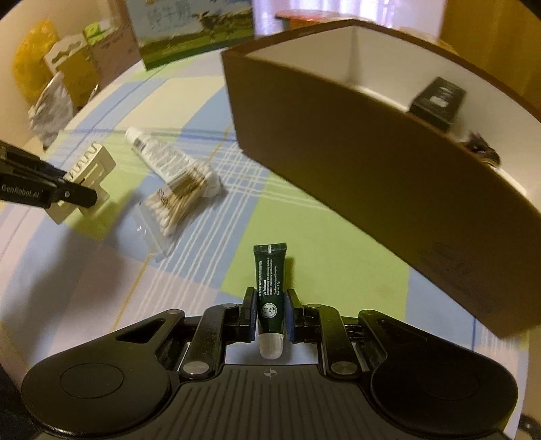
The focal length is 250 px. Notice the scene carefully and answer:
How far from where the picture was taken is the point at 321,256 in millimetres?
198

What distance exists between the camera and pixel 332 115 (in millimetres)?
145

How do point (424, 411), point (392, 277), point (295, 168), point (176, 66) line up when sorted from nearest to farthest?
1. point (424, 411)
2. point (392, 277)
3. point (295, 168)
4. point (176, 66)

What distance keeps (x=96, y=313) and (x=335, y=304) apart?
204mm

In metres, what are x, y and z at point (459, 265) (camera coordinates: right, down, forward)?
(0.135, 0.022, 0.142)

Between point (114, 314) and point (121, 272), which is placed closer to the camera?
point (114, 314)

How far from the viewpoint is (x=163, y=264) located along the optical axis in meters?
0.20

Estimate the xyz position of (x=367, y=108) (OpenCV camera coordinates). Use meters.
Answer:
(0.055, -0.071, 0.122)

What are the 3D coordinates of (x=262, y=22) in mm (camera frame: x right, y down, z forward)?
(-16, -517, 459)

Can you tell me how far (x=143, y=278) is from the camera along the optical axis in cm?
19.6

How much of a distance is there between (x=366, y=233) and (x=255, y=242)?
95 mm

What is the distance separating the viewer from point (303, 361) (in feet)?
0.51

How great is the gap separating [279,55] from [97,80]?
112.2cm

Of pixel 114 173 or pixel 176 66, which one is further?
pixel 176 66

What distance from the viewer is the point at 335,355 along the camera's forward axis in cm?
6.2

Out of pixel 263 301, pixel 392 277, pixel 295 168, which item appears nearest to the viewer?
pixel 263 301

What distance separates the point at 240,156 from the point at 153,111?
0.21 m

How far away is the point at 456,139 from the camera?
262mm

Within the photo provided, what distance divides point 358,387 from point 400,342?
0.03 meters

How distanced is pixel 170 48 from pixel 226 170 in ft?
1.40

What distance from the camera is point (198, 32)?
1.351ft

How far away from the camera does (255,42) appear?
0.602 feet

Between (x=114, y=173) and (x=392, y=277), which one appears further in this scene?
(x=114, y=173)
